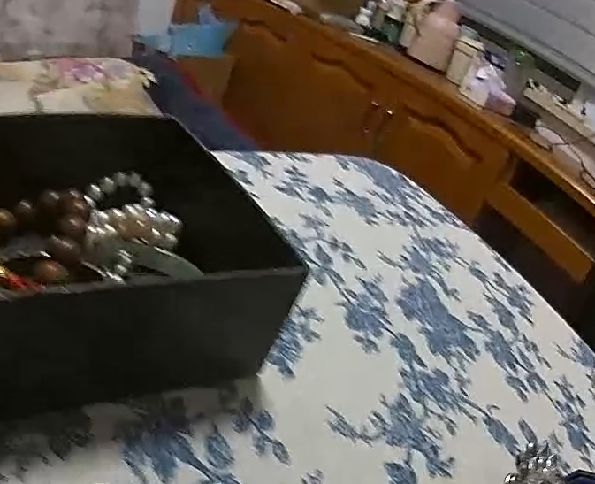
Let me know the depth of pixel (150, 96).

~1236 mm

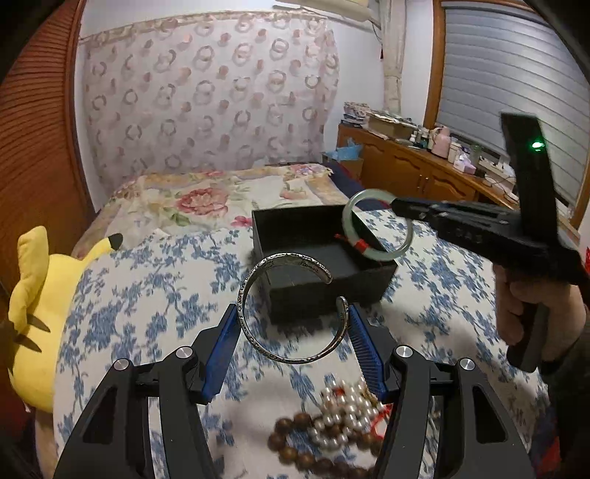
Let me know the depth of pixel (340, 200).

~1082 mm

